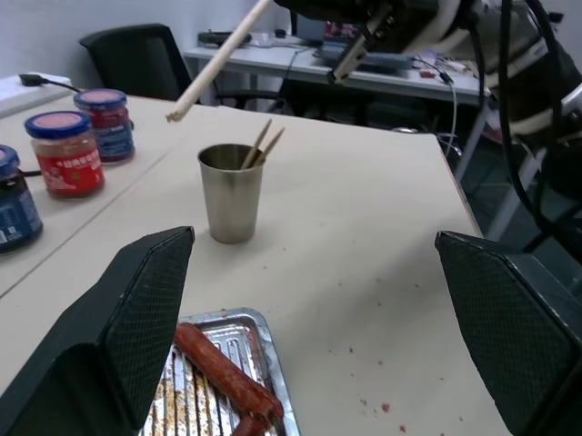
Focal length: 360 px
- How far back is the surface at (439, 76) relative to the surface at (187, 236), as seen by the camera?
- Just about 1.203 metres.
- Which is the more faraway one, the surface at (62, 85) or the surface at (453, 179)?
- My answer is the surface at (62, 85).
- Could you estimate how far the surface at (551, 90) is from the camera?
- About 0.268 metres from the camera.
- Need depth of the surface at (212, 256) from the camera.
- Looks like 0.341 metres.
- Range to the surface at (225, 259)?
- I'd estimate 0.340 metres.
